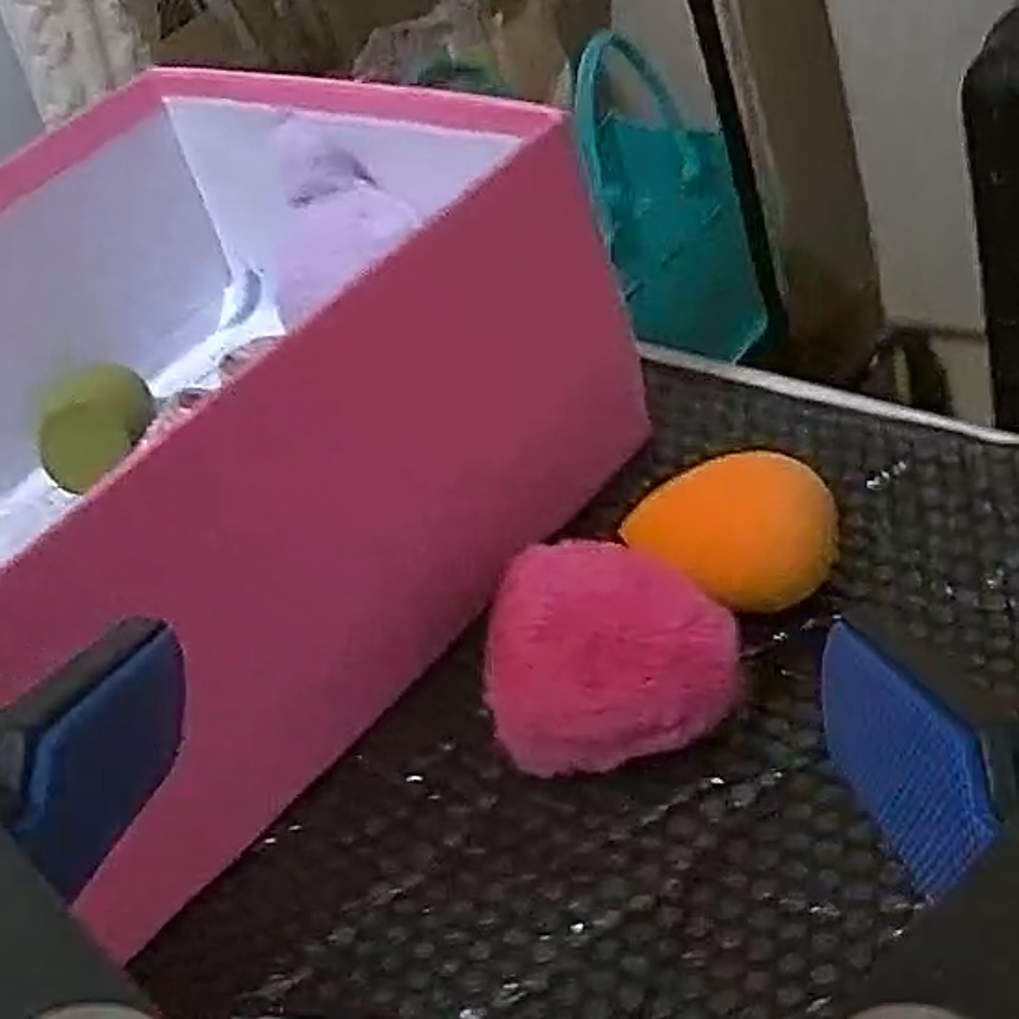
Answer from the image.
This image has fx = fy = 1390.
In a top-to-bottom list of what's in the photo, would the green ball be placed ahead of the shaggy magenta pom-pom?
yes
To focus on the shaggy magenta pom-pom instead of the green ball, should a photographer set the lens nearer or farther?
nearer
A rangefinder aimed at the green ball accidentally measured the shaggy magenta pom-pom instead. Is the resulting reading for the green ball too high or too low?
too low
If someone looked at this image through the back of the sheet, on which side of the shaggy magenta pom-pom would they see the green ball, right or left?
right
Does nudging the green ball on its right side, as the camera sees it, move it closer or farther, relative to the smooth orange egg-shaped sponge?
farther
